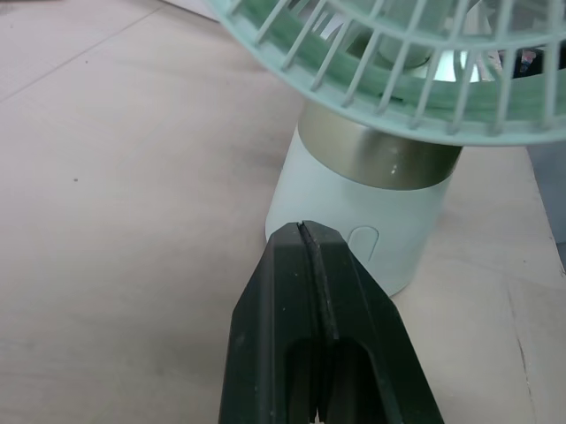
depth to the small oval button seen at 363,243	14.2 cm
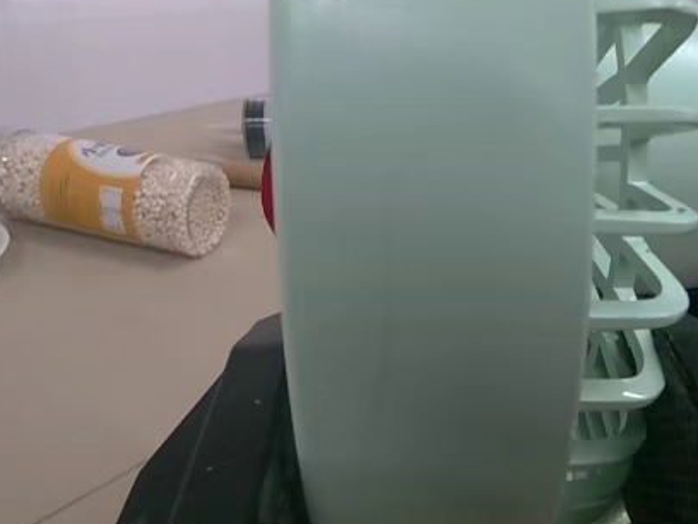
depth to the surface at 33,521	26.1 cm
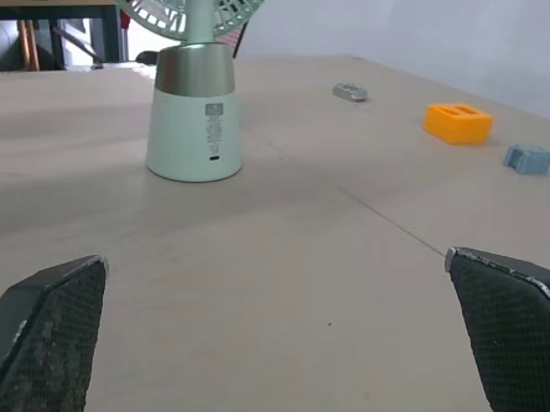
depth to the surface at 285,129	51.1 cm
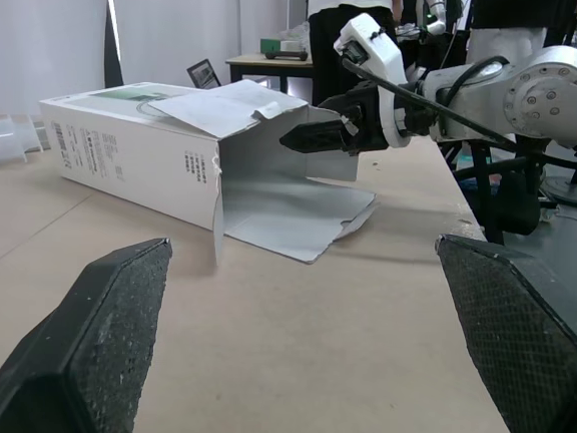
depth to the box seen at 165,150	33.8 cm
